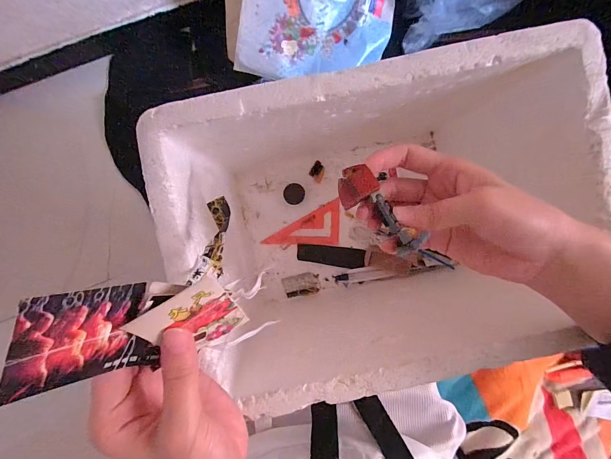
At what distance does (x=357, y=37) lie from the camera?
95.9cm

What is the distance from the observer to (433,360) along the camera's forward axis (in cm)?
23.3

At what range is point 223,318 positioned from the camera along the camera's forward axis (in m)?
0.179

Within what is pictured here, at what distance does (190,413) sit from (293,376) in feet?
0.327

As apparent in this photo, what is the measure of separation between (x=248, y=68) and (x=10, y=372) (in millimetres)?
1025

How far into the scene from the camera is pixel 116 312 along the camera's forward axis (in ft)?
0.460

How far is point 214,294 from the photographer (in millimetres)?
163

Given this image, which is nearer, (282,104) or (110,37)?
(282,104)

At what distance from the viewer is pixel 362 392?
230 millimetres

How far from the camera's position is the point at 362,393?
230mm

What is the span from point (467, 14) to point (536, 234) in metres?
1.091

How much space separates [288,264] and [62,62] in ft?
3.834

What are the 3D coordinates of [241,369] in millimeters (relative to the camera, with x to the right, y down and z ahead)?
(-56, 122, 271)

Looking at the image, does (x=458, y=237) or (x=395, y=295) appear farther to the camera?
(x=395, y=295)

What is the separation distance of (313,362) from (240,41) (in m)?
0.957

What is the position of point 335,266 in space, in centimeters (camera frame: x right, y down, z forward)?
(4.4, 5.4, 45.3)

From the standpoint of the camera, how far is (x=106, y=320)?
138mm

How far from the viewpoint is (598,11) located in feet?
3.525

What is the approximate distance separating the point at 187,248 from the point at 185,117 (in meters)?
0.091

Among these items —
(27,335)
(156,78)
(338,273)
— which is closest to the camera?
(27,335)

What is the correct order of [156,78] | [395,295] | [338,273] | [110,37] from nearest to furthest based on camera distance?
[395,295], [338,273], [110,37], [156,78]

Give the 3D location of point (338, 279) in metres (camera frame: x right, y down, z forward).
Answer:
(0.048, 0.073, 0.453)

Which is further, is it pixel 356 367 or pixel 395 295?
pixel 395 295
